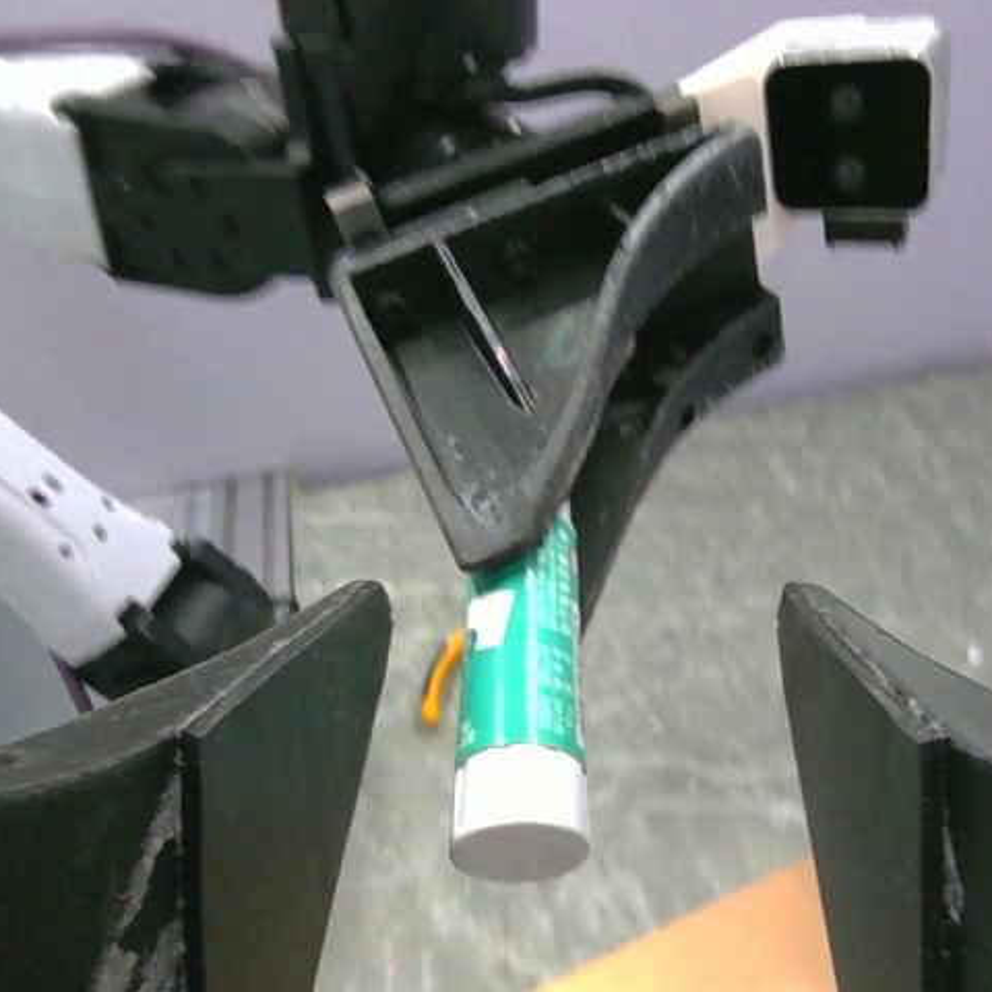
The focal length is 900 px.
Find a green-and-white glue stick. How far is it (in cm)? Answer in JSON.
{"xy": [521, 807], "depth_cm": 11.9}
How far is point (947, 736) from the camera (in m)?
0.080
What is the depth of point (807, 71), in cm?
21.8
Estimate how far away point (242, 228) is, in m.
0.273
